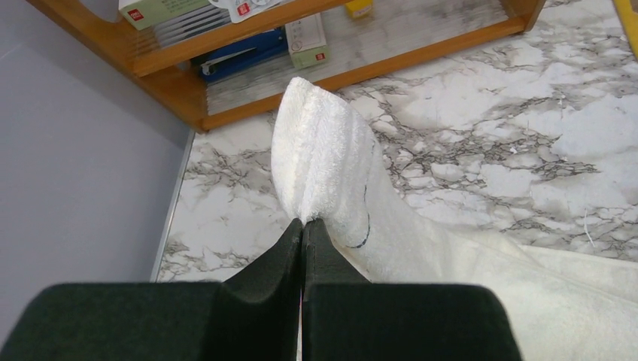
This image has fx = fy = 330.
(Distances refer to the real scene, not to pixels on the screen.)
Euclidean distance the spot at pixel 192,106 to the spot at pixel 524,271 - 0.477 m
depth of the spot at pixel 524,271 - 0.346 m
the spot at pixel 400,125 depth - 0.444 m
